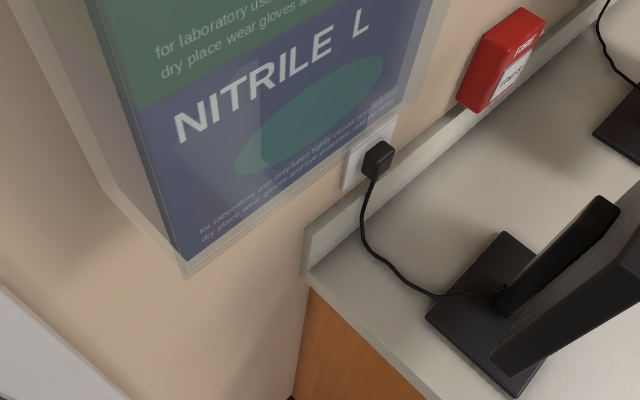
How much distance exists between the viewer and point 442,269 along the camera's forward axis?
2.339 feet

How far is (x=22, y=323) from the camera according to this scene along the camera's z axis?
1.010ft

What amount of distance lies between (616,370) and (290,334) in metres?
0.549

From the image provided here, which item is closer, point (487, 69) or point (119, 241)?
point (119, 241)

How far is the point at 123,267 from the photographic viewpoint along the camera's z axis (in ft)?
1.236

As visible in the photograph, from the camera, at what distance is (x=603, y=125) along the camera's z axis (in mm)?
886

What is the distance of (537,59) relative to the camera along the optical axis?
0.908m

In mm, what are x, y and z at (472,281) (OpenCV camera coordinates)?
(216, 115, 691)

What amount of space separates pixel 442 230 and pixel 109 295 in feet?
1.667

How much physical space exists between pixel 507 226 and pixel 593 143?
271 millimetres

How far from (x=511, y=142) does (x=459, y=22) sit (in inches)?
14.50

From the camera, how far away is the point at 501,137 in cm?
86.8

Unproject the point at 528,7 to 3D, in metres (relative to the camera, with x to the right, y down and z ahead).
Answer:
(0.306, -0.283, 0.718)

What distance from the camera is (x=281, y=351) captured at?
100.0 cm

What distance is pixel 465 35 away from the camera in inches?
23.61

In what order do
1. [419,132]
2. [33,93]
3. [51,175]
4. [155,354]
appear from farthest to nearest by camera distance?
[419,132]
[155,354]
[51,175]
[33,93]

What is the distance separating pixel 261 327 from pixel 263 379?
13.09 inches

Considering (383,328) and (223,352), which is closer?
(383,328)

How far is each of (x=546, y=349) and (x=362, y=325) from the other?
0.258 m

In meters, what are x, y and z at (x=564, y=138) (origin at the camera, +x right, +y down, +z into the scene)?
(0.440, -0.111, 0.880)

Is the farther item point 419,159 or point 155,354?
point 419,159

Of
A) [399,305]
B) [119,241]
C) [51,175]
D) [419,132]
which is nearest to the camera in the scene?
[51,175]

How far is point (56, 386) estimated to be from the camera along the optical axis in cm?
39.0
